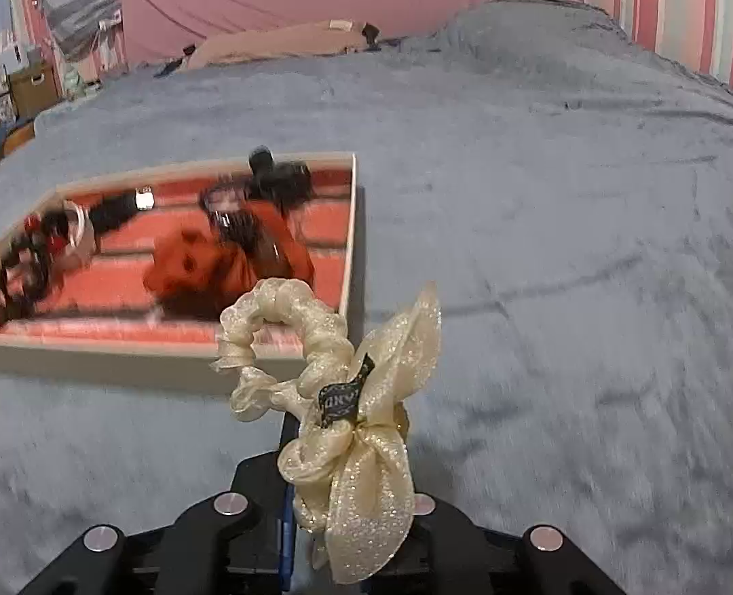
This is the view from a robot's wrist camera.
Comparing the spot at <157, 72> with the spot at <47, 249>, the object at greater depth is the spot at <157, 72>.
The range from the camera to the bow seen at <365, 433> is 81 millimeters.
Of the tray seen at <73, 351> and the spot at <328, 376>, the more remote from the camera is the tray seen at <73, 351>.
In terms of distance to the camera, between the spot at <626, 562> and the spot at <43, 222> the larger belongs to the spot at <43, 222>.
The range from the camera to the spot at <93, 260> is 295 millimeters.
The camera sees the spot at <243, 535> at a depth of 68 millimeters.
